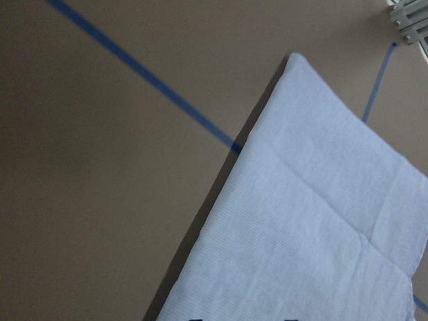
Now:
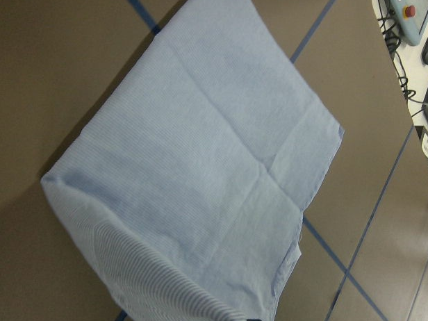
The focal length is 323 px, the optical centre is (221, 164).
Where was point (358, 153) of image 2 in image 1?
out of view
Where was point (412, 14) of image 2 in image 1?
out of view
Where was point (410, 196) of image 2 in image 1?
out of view
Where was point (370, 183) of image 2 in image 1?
out of view
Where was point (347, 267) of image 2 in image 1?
out of view
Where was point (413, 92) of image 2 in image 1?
out of view
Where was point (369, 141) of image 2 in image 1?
out of view
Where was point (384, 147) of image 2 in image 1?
out of view
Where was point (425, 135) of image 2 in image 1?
out of view
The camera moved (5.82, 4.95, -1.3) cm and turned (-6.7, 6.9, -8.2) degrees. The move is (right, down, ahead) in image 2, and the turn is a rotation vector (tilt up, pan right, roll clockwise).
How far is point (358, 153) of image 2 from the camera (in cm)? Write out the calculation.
Same point in image 1: out of view, so can't triangulate
Depth ≈ 63.5 cm
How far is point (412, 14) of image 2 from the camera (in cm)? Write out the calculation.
Same point in image 1: out of view, so can't triangulate
Depth ≈ 90.5 cm
